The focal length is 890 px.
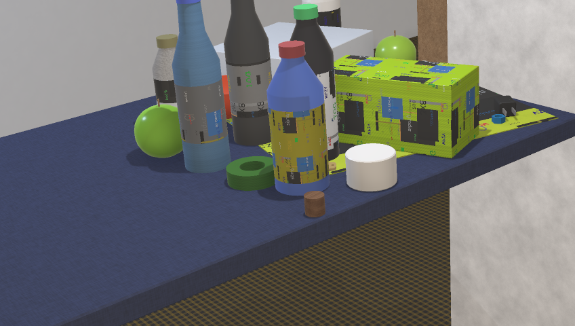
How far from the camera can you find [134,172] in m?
1.156

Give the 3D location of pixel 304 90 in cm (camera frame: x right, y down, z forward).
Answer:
(1.9, -8.1, 100.0)

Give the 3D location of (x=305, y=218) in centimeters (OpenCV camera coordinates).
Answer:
(2.0, 6.1, 98.7)

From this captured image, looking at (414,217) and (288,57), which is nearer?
(288,57)

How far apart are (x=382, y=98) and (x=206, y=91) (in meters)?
0.224

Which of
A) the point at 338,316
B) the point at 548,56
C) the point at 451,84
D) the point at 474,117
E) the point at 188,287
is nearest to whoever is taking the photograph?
the point at 188,287

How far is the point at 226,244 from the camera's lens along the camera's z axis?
94.3 cm

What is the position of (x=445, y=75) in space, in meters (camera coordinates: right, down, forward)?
(0.199, -0.109, 1.117)

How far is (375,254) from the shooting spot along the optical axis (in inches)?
107.56

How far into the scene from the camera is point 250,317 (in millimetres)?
2448

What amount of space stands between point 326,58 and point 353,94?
0.276 feet

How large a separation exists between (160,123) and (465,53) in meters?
0.883

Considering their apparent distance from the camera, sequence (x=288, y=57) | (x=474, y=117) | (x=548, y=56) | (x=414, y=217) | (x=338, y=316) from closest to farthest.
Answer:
(x=288, y=57), (x=474, y=117), (x=548, y=56), (x=338, y=316), (x=414, y=217)

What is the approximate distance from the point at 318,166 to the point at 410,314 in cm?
145.0

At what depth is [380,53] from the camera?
1.446 metres

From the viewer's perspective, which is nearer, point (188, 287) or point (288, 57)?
point (188, 287)

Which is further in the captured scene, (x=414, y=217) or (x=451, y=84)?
(x=414, y=217)

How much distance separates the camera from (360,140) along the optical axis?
1.175 metres

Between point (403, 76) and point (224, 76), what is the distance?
349mm

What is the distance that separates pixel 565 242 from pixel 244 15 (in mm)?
926

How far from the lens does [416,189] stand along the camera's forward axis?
41.83 inches

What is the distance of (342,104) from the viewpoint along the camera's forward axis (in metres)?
1.170

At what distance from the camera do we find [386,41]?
4.740 feet
